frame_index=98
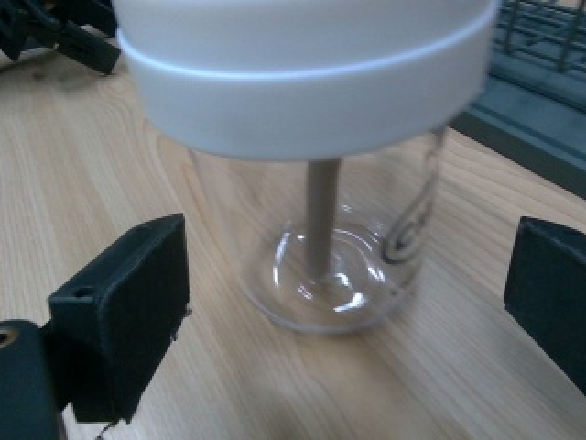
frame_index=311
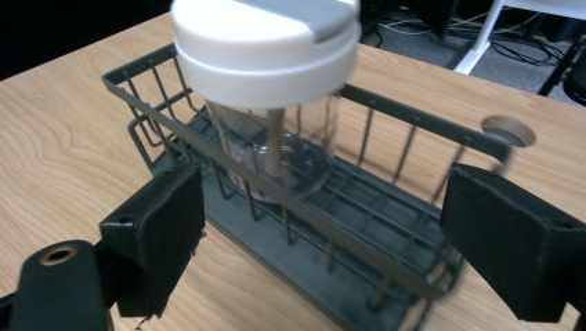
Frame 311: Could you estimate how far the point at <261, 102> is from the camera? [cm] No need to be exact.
14 cm
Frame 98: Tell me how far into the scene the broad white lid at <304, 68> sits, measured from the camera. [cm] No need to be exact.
7 cm
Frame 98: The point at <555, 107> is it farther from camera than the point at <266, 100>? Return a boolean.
true
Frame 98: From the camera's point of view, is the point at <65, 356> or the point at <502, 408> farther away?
the point at <502, 408>
